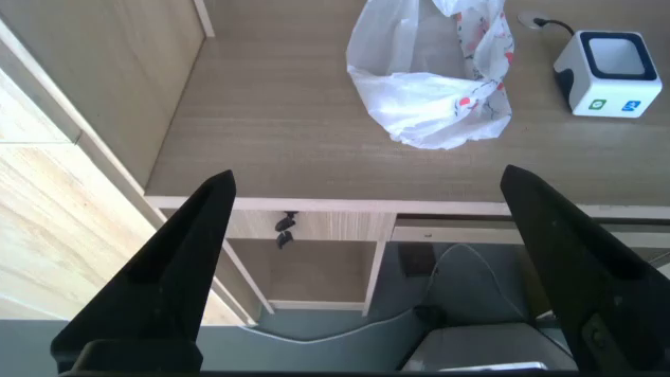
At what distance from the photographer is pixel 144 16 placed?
42.7 centimetres

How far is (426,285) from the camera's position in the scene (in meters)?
1.08

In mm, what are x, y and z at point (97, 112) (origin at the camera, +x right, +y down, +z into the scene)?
(-235, -75, 346)

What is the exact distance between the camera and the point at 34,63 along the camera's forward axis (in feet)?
0.90

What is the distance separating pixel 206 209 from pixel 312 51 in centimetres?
53.9

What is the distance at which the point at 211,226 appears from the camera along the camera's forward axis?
0.354ft

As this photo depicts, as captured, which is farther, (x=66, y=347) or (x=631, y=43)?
(x=631, y=43)

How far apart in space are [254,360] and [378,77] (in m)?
0.88

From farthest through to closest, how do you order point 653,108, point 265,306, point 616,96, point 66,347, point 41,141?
1. point 265,306
2. point 653,108
3. point 616,96
4. point 41,141
5. point 66,347

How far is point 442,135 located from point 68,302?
2.992 ft

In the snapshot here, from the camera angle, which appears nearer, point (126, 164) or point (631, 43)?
point (126, 164)

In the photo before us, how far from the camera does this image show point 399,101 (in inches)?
16.91

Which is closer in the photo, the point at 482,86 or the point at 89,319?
the point at 89,319

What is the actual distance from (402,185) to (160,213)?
32.1 cm

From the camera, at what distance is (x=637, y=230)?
484 millimetres

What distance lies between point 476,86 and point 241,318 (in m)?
0.82

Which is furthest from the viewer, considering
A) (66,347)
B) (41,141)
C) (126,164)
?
(126,164)

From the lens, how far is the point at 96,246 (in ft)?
1.71

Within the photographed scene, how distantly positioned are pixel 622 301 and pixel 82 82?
0.41 meters

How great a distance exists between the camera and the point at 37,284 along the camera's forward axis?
69.5 cm

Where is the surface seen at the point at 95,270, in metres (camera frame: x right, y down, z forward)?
(-0.423, 0.146, 0.613)

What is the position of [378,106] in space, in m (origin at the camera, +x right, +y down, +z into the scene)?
(0.058, -0.106, 0.453)

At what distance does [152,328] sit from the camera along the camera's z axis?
0.07 metres
